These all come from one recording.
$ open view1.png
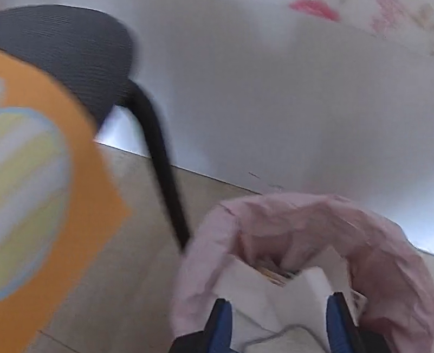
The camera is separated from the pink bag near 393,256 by 333 millimetres.
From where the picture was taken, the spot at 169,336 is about 522 millimetres away.
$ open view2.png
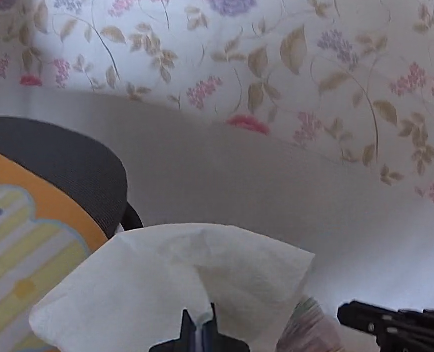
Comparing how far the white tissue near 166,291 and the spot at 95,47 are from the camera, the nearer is the white tissue near 166,291.
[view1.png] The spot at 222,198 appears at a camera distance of 724 millimetres.
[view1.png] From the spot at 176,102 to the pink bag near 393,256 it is 481 millimetres.
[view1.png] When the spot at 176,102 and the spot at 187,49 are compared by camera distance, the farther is the spot at 176,102.
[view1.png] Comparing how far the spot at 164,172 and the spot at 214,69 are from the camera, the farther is the spot at 214,69.
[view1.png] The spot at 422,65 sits 404 millimetres from the camera.
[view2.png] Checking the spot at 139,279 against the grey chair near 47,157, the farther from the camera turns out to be the grey chair near 47,157.
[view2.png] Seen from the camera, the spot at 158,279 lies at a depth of 126 millimetres.
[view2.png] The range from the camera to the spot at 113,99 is 586 millimetres.
